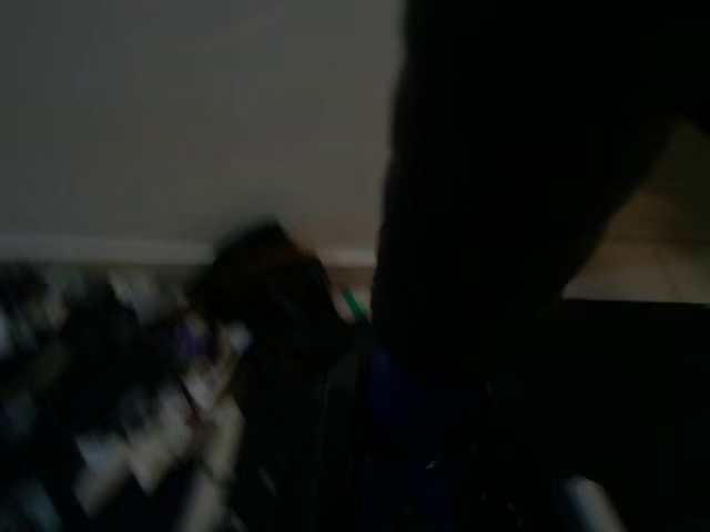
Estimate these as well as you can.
Looking at this photo, what's the depth of the point at 139,466? Report lengths in millimeters.
Answer:
Maybe 447 mm.
Can you estimate how far the point at 272,339 is from the point at 101,405? Report lengths in millimeters.
Answer:
201 mm or so.
Length of the straight line joining the point at 415,58 and the point at 43,498? Report lengths in millimeters.
Answer:
Straight line: 560 mm.
